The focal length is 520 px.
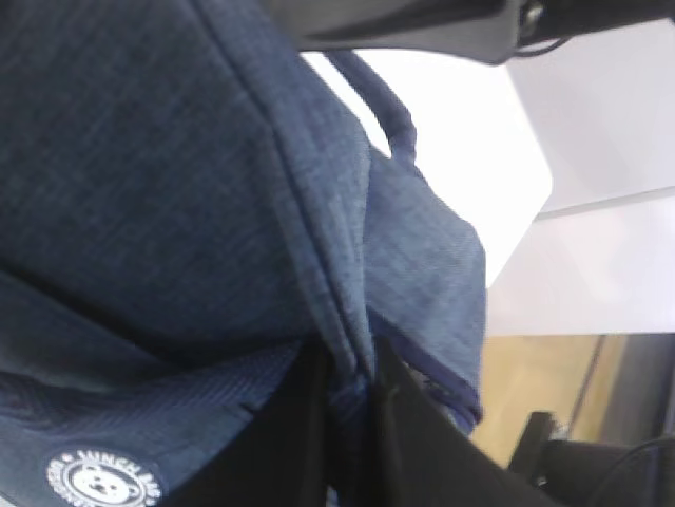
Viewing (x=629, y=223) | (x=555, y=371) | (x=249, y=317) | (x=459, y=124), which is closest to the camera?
(x=249, y=317)

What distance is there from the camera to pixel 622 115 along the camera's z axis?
2.356ft

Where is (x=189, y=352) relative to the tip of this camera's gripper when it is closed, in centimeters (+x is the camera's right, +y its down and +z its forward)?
(-3.7, -0.8, 0.2)

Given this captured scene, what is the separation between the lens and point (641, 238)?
930 mm

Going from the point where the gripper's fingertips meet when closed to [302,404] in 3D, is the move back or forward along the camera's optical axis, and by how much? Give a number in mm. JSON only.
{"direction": "back", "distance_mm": 33}

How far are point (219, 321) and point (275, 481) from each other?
5.6 centimetres

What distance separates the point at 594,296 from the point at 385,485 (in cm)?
117.6

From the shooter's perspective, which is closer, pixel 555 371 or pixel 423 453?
pixel 423 453

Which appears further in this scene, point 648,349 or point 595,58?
point 648,349

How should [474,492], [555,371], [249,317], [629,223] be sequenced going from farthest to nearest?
1. [555,371]
2. [629,223]
3. [249,317]
4. [474,492]

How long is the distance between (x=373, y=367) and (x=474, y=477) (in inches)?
1.37

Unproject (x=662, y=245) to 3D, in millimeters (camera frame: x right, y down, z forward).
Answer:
(574, 17, 924)

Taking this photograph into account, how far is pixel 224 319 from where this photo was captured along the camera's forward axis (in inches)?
4.59

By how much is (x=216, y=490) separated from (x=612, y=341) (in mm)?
2683

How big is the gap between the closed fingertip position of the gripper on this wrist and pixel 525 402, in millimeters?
2084

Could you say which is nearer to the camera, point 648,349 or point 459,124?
point 459,124

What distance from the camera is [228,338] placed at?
11.9 cm

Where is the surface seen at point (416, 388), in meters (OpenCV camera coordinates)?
(0.014, 0.027, 0.094)

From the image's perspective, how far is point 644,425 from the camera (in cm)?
240.1

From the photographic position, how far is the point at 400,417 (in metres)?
0.08

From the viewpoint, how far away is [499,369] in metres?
1.90

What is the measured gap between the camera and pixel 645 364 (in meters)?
2.45

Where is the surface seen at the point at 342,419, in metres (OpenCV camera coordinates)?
(0.001, 0.033, 0.093)

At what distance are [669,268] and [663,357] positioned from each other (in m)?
1.91

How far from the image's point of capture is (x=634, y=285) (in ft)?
3.41

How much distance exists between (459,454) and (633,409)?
2.77 metres

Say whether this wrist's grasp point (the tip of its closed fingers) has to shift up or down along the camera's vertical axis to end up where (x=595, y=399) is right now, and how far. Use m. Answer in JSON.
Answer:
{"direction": "down", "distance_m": 0.658}
